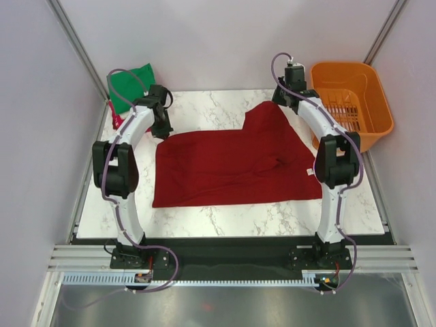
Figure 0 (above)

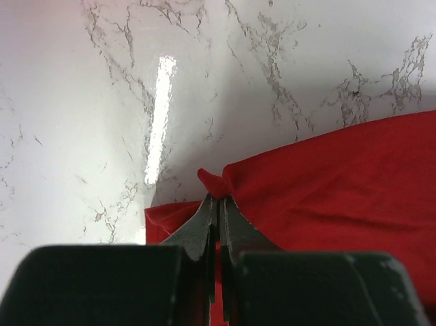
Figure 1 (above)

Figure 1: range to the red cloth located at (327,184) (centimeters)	22.3
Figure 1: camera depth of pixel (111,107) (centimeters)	20.1
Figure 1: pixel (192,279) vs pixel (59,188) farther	pixel (59,188)
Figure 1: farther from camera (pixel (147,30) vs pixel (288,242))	pixel (288,242)
